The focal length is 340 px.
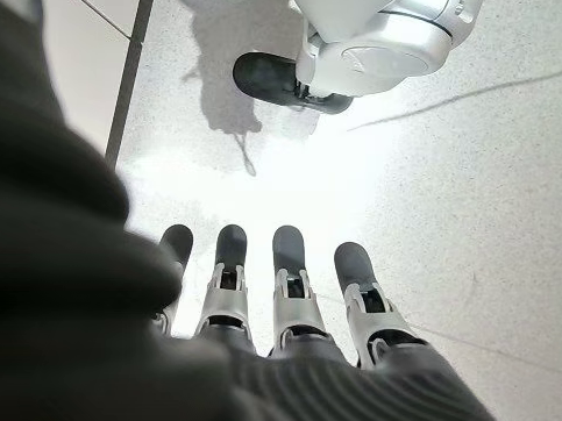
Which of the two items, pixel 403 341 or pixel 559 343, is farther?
pixel 559 343

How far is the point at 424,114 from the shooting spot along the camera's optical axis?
0.553 m

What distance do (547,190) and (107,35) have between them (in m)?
0.635

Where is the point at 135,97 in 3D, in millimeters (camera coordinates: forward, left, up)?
(514, 222, 175)

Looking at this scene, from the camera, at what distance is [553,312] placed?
1.931ft

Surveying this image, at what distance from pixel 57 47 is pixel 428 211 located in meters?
0.527

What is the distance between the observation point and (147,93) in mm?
516

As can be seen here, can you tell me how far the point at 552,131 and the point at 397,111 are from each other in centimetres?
21.3

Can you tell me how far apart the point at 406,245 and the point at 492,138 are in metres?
0.190

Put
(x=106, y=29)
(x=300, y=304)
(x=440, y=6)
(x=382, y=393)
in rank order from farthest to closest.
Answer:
(x=106, y=29)
(x=440, y=6)
(x=300, y=304)
(x=382, y=393)

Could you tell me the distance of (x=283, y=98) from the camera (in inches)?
20.74

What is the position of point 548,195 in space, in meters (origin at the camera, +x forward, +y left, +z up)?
(0.564, -0.380, 0.019)

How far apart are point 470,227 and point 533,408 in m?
0.328

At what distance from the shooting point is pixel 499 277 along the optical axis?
57.6 centimetres

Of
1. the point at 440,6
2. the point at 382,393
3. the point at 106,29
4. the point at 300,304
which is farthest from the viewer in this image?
the point at 106,29

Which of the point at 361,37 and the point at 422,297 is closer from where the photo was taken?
the point at 361,37

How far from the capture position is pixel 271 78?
515 millimetres

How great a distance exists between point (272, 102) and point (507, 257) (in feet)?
1.381

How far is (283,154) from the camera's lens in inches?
21.69

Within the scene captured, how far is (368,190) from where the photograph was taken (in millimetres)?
563

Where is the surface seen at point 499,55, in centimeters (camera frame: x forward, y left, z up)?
(54.5, -29.9, 21.4)

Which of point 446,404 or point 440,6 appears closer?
point 446,404

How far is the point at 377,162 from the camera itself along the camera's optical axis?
560mm
